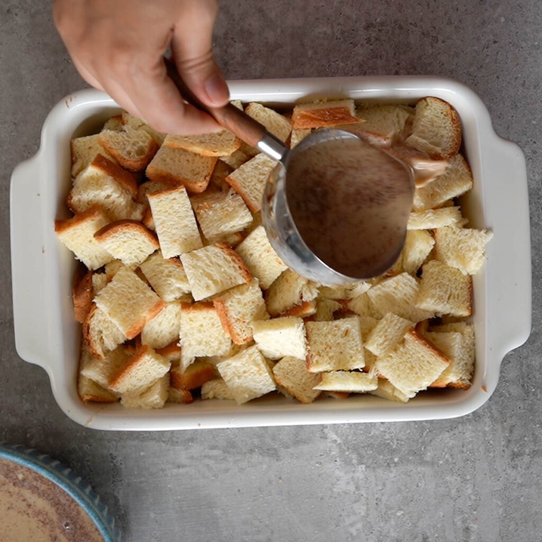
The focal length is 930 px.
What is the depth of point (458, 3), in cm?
76.3
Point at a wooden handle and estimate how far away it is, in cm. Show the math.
Pixel: (223, 113)
Edge pixels: (164, 60), (261, 139)
Size in the image = sqrt((261 - 164)**2 + (139 - 60)**2) = 125 px
Actual size ~ 7.8 cm
Depth = focal length * actual size / size in the image = 930 * 7.8 / 125 = 58.0 cm
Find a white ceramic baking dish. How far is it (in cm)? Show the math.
Pixel: (55, 262)
Edge pixels: (14, 277), (526, 247)
Size in the image = sqrt((526 - 14)**2 + (277 - 247)**2) = 513 px
Actual size ~ 37.5 cm
Depth = focal length * actual size / size in the image = 930 * 37.5 / 513 = 68.0 cm
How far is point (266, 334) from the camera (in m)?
0.672
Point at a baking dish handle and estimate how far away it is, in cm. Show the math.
Pixel: (509, 250)
Edge pixels: (508, 141), (509, 351)
Size in the image = sqrt((509 - 508)**2 + (351 - 141)**2) = 210 px
Actual size ~ 15.3 cm
Depth = focal length * actual size / size in the image = 930 * 15.3 / 210 = 67.8 cm
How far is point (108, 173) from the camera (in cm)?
67.4
